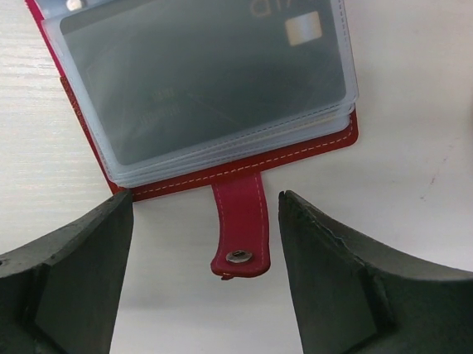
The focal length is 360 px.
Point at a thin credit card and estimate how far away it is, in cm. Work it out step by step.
Pixel: (206, 54)
Endpoints: (87, 92), (332, 18)
Size in pixels = sqrt((332 - 87)**2 + (92 - 18)**2) = 256 px
True size ~ 8.5 cm
Depth = focal length * true size / size in pixels = 360 * 8.5 / 256 = 12.0 cm
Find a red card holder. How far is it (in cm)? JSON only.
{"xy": [240, 260], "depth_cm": 12.4}
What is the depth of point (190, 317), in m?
0.185
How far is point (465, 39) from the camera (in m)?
0.132
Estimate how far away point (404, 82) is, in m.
0.138
